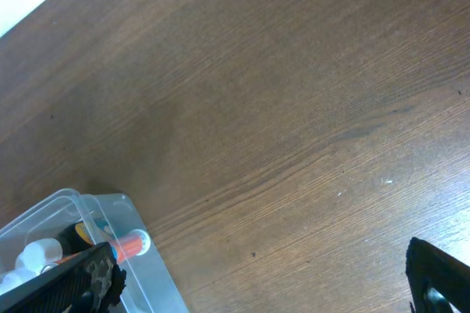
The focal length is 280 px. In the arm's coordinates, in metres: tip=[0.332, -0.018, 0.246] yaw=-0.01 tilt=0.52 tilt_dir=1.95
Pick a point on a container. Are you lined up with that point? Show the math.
Container: at (151, 295)
Going straight down, the gripper lands at: (294, 194)
Error right in the image: about -0.162 m
Error up in the image: about -0.118 m
Image right, in the arm's axes = (cos(yaw), sin(yaw)) = (cos(-0.01), sin(-0.01)) = (1.000, -0.010)
Image up, in the arm's axes = (-sin(yaw), cos(yaw)) = (0.010, 1.000)
Move = error right * image right + error up * image up = -0.162 * (1.000, -0.010) + (-0.118) * (0.010, 1.000) = (-0.163, -0.116) m
Target = tip + move = (0.332, -0.018) + (-0.163, -0.116) = (0.169, -0.134) m
Distance to move = sqrt((-0.163)^2 + (-0.116)^2) = 0.200 m
Lined up (within 0.02 m)? 0.200 >= 0.02, so no
